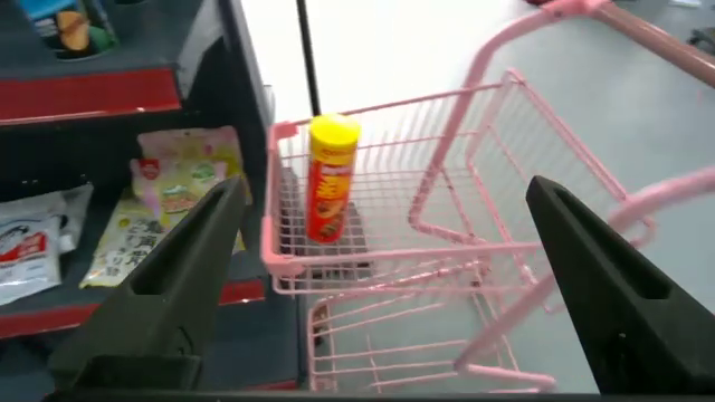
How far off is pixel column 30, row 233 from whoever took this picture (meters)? Approximately 0.709 m
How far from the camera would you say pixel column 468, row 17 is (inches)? Approximately 112.1 in
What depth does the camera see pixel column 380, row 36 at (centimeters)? Approximately 255.8 cm
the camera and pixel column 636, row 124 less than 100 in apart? Yes
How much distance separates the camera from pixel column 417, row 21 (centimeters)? Approximately 273.1 cm
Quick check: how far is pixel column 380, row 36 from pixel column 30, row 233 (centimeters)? Approximately 235.1 cm
